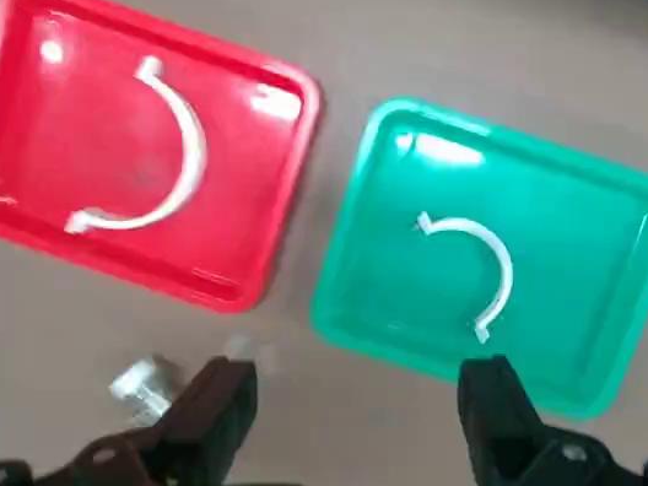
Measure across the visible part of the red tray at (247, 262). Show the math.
Physical size ≈ 26.3 cm
Edges: (89, 268), (171, 23)
Size in the image = √((171 - 89)² + (268 - 23)²) = 258 px
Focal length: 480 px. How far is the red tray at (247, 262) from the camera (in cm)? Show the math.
Depth = focal length · physical size / size in the image = 480 · 26.3 / 258 = 48.9 cm
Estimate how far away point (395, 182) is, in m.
0.498
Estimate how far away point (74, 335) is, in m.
0.524
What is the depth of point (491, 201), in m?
0.499
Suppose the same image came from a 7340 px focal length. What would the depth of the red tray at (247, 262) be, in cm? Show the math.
Depth = focal length · physical size / size in the image = 7340 · 26.3 / 258 = 748.2 cm
